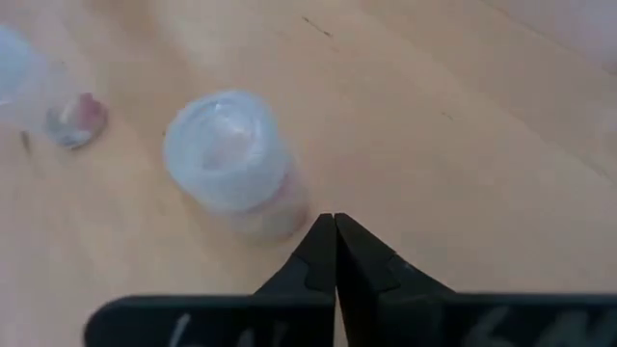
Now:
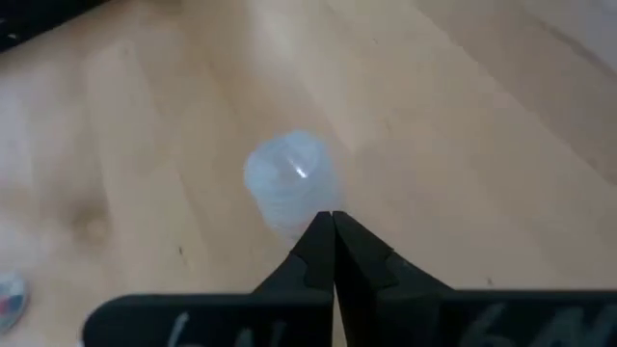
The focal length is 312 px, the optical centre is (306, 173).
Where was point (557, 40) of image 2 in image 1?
out of view
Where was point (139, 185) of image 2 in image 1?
[22, 34]
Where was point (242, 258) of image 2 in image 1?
[119, 57]
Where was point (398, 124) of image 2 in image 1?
out of view
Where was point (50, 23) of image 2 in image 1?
out of view
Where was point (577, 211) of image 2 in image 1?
out of view
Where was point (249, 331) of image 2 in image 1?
on the gripper
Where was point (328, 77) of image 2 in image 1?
out of view
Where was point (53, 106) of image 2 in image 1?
out of view
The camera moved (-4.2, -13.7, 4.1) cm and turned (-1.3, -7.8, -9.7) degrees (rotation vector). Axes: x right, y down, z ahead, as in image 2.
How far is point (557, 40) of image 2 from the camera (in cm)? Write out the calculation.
Same point in image 1: out of view, so can't triangulate
Depth ≈ 18.1 cm
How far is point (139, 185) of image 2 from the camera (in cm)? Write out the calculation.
Same point in image 1: (22, 34)
Lens distortion: small
Without the rotation = (22, 34) rotated by (1.3, 7.8, 9.7) degrees = (113, 1)
Parallax in y = 1 - 185 = -184 px
Pixels from centre = 1 - 173 = -172 px
Depth = (focal length · move down - pixels from centre · move ahead) / parallax = (312 · (-13.7) - (-172) · 4.1) / (-184) = (-4274.4 - (-705.2)) / (-184) = -3569.2 / (-184) = 19.4 cm
